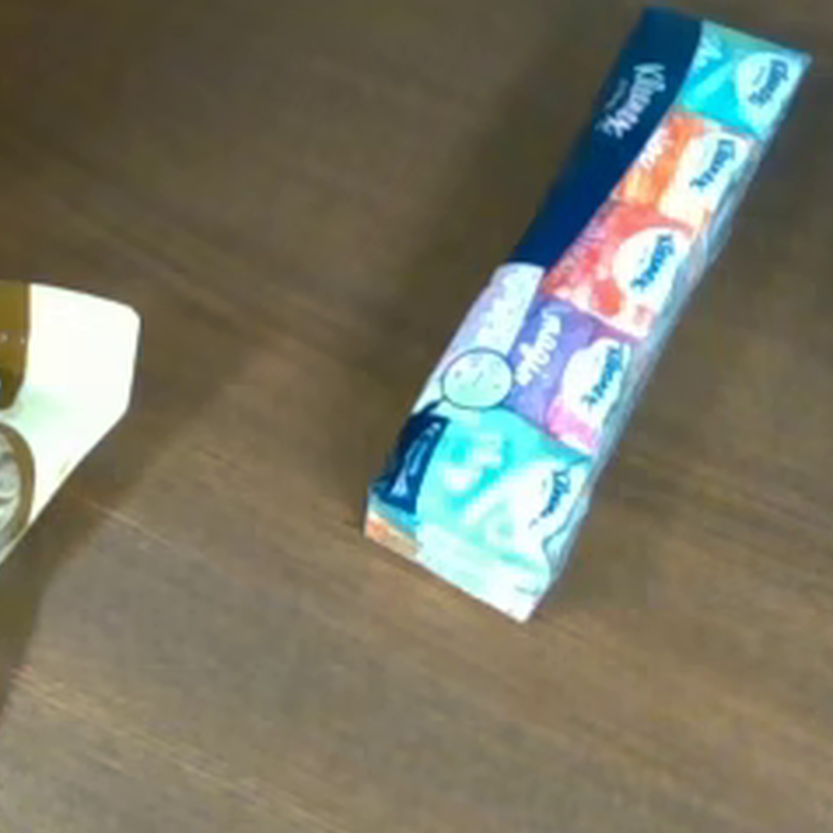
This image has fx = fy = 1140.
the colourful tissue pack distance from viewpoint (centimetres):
40
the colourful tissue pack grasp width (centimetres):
7
